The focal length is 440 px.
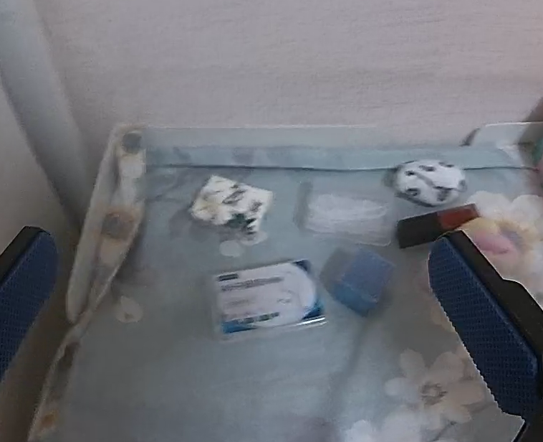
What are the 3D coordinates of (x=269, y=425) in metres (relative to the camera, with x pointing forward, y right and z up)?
(0.341, 0.001, -0.172)

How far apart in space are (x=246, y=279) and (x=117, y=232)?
0.13 meters

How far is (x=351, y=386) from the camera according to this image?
361mm

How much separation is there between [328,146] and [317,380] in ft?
0.83

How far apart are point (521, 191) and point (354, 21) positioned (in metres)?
0.29

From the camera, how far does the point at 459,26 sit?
13.99 inches

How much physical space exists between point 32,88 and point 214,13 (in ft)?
0.63

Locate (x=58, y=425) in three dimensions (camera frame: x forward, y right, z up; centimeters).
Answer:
(32.5, -17.7, -18.8)

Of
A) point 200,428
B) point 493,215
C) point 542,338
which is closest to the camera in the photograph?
point 542,338

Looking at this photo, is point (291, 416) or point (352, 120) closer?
point (291, 416)

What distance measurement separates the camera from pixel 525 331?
0.244ft

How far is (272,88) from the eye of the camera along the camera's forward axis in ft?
1.42

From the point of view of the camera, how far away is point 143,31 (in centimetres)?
38.3

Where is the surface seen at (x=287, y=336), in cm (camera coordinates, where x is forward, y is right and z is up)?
(39.0, 1.5, -10.4)

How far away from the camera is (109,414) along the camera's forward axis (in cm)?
33.7

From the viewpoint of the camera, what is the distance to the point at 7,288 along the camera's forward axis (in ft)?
0.28

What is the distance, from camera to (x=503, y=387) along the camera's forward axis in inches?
3.07

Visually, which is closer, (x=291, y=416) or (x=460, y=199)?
(x=291, y=416)

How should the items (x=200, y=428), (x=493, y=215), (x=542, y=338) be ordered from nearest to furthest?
(x=542, y=338) < (x=200, y=428) < (x=493, y=215)

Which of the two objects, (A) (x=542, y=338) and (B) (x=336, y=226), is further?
(B) (x=336, y=226)

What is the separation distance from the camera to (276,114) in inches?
18.03

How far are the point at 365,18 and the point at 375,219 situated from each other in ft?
0.68

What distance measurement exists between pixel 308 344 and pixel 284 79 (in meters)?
0.26
